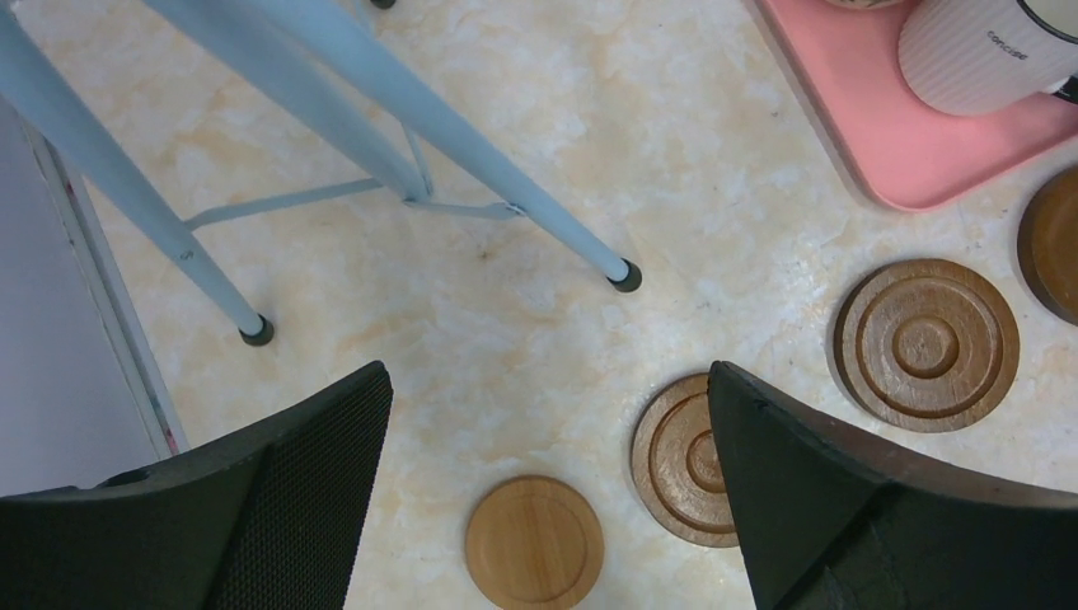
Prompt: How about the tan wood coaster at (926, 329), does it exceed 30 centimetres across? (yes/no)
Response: No

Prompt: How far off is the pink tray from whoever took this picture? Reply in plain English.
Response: The pink tray lies at roughly 35.3 centimetres from the camera.

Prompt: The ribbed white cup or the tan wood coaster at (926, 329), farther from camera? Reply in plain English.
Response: Of the ribbed white cup and the tan wood coaster at (926, 329), the one with the larger depth is the tan wood coaster.

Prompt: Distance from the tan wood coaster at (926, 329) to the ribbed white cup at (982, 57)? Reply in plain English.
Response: The ribbed white cup at (982, 57) and the tan wood coaster at (926, 329) are 15.8 centimetres apart.

